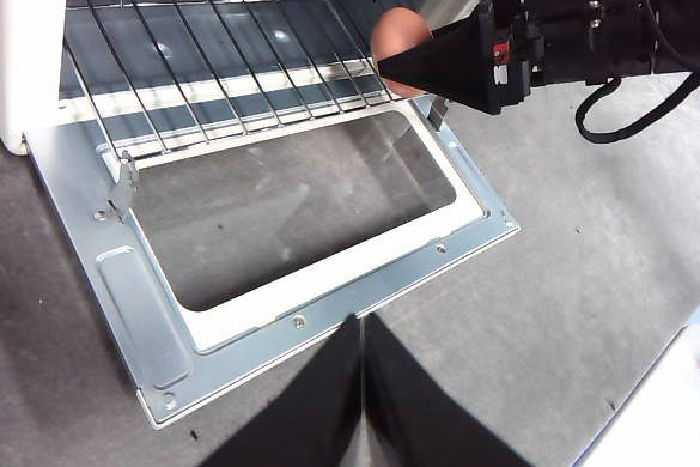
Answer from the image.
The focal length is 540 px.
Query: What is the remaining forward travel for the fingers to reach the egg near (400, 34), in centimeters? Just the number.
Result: 25.8
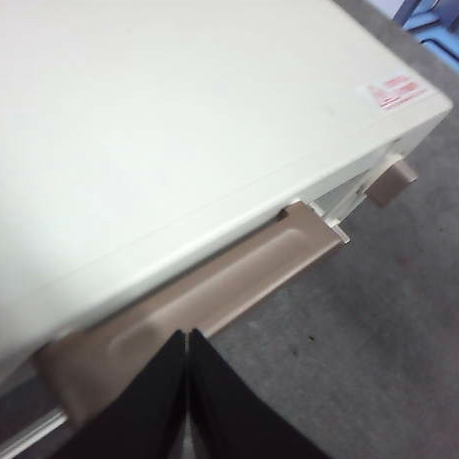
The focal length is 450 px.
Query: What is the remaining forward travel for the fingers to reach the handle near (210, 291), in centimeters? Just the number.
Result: 4.5
